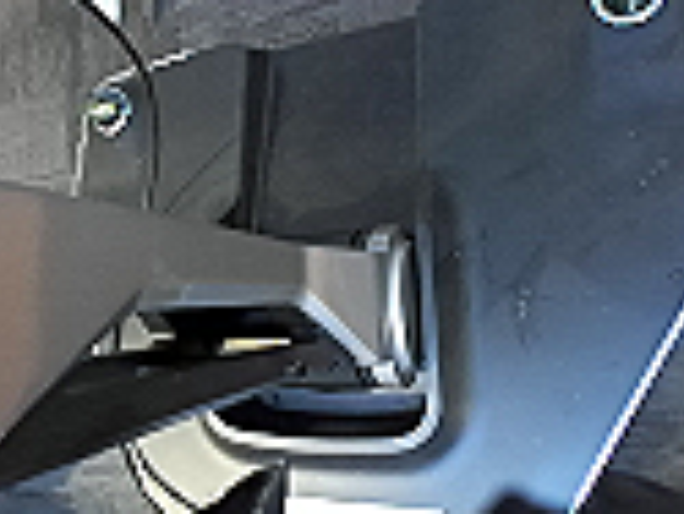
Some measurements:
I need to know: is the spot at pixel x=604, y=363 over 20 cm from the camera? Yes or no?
Yes
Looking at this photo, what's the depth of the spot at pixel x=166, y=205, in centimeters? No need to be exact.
Approximately 52 cm
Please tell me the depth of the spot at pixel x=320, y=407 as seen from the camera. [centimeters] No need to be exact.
Approximately 42 cm
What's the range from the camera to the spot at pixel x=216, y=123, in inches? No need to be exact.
Approximately 20 in
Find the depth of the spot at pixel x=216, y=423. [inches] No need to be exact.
Approximately 17 in
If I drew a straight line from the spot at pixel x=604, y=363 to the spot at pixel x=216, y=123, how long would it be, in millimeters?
Approximately 434 mm
